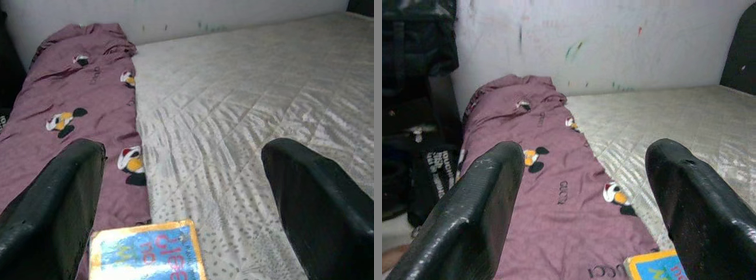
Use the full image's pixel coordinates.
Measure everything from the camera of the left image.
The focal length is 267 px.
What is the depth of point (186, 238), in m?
0.465
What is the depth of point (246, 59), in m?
1.112
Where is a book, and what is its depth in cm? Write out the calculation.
Pixel: (147, 264)
Edges: (89, 255), (200, 255)
Span in the image = 200 − 89 = 111 px
True span ≈ 18.6 cm
Depth = focal length × true span ÷ span in the image = 267 × 18.6 ÷ 111 = 44.7 cm
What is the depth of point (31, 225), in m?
0.056
